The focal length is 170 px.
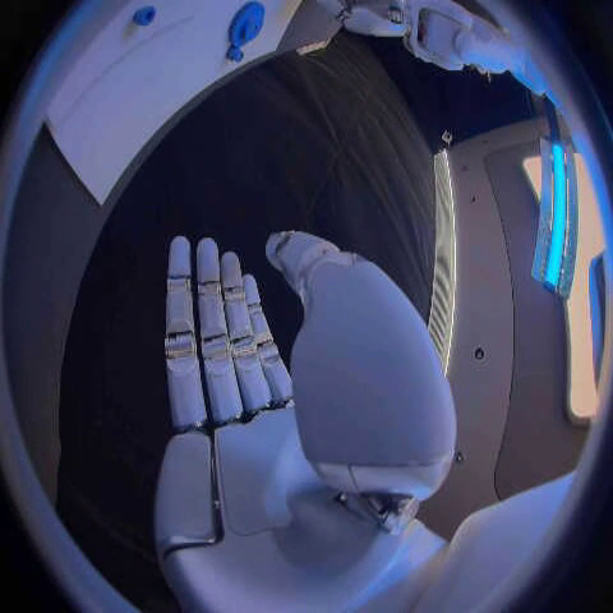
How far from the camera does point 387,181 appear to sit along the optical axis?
1030 millimetres

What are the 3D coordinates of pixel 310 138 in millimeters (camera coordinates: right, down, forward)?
(39, -658, 687)

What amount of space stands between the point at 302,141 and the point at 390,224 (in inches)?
29.12

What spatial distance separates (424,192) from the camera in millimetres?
1399

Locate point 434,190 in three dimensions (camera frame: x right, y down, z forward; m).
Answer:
(1.657, -1.166, 1.595)

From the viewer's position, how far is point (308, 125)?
673 millimetres

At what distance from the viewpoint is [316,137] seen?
703mm

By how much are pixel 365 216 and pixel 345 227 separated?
0.197 m

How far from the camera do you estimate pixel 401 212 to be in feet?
3.733

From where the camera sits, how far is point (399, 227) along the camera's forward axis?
111.5 cm

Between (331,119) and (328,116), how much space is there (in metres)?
0.019

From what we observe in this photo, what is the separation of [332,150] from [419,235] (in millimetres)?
1078

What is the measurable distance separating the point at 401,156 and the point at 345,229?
1039mm

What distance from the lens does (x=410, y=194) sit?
121.9 cm

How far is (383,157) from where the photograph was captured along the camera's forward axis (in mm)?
1005

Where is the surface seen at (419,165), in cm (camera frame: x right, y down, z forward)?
(125.9, -122.4, 136.2)

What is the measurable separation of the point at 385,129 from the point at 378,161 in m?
0.382

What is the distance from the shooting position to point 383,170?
1.005 meters
